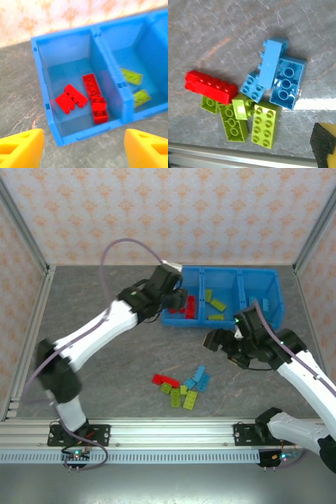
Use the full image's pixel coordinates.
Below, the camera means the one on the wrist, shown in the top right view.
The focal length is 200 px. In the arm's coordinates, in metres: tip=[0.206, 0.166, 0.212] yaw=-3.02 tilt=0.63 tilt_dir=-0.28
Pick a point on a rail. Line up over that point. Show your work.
Rail: pixel (236, 160)
Where the gripper would land: (309, 55)
Offset right in the image ≈ -0.101 m
Offset up in the image ≈ -0.201 m
Image right, in the arm's axes = (cos(yaw), sin(yaw)) = (cos(-3.02), sin(-3.02)) = (-0.993, -0.121)
Image up, in the arm's axes = (-sin(yaw), cos(yaw)) = (0.121, -0.993)
Move = offset right · image right + offset up · image up = -0.101 · (-0.993, -0.121) + (-0.201) · (0.121, -0.993) = (0.076, 0.212) m
Goal = tip + move = (0.206, 0.166) + (0.076, 0.212) = (0.282, 0.378) m
Length of the move = √(0.076² + 0.212²) = 0.225 m
Lined up already (within 0.02 m)? 0.225 ≥ 0.02, so no
